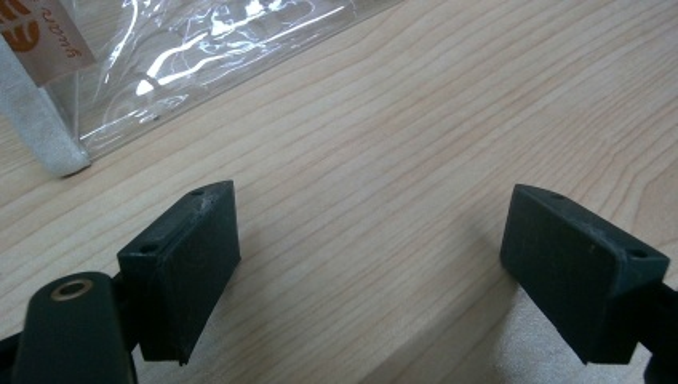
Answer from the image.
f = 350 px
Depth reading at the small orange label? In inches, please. approximately 3.6 inches
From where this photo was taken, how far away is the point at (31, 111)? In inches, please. approximately 3.8 inches
